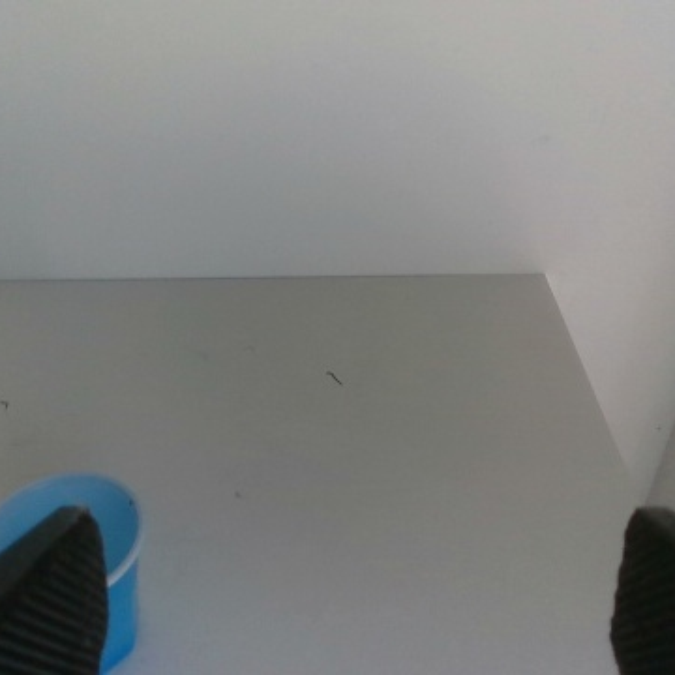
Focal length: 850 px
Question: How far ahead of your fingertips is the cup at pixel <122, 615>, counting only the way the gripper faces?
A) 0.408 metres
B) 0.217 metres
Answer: B

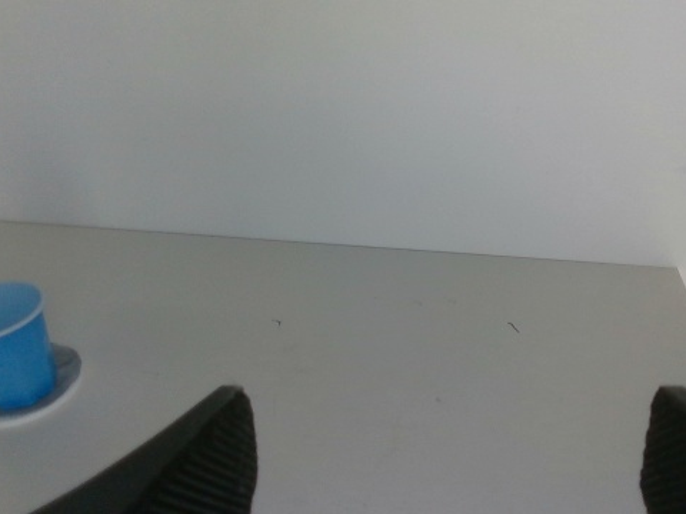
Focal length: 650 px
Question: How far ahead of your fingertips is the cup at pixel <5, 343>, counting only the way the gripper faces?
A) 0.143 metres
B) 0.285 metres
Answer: B

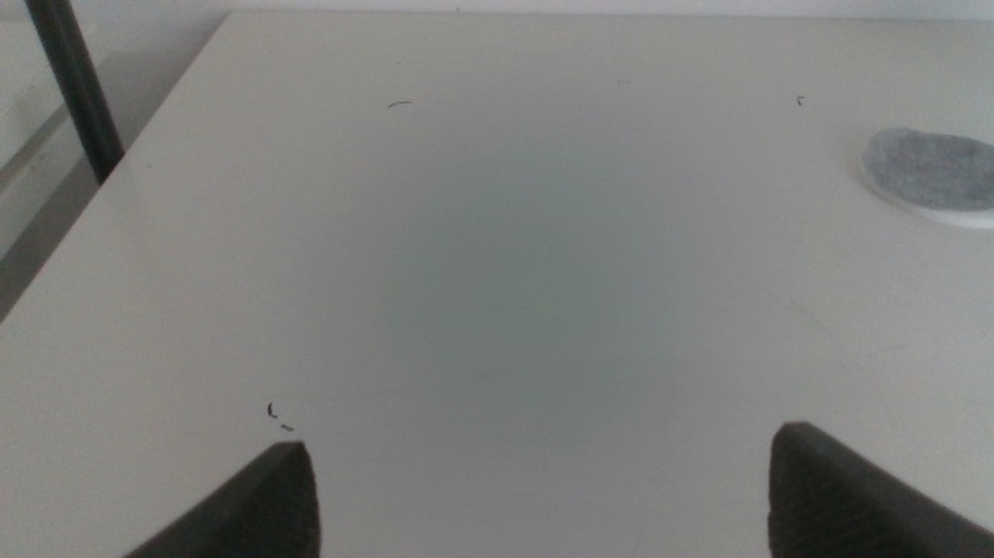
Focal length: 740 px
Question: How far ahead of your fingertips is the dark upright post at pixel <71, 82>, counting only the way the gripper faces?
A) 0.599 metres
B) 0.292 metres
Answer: B

